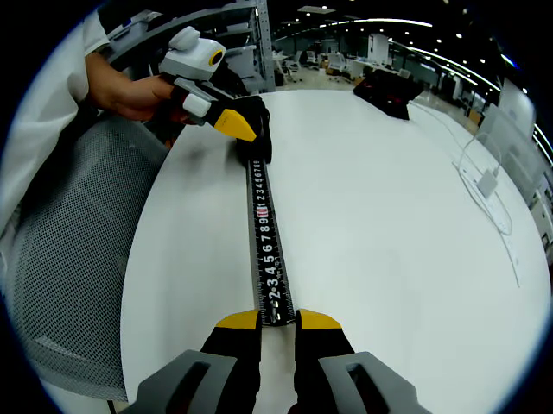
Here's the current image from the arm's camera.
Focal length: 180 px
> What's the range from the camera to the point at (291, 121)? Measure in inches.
12.2
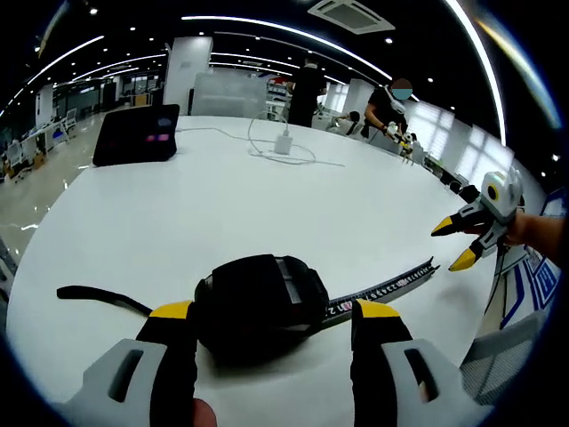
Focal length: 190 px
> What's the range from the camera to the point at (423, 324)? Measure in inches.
6.2
